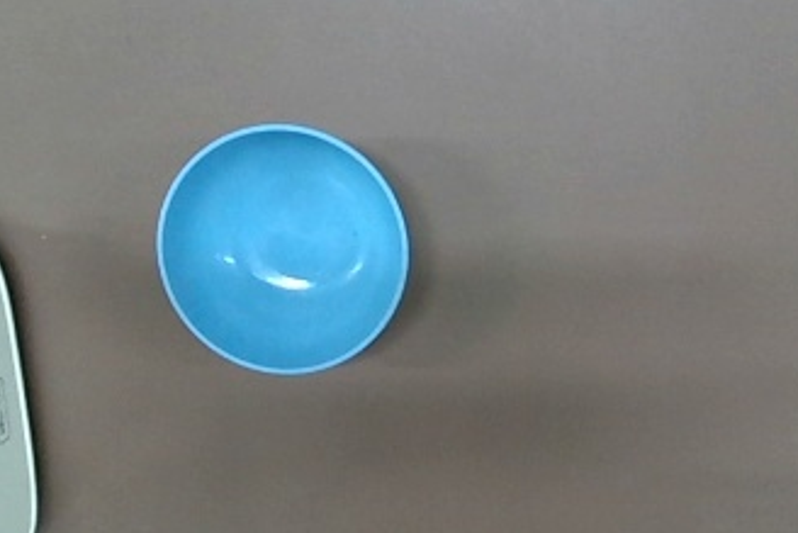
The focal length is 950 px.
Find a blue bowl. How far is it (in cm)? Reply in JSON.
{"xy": [283, 244], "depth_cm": 54.2}
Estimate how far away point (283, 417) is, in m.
0.576
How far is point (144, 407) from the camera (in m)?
0.579
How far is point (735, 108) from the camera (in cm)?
52.9
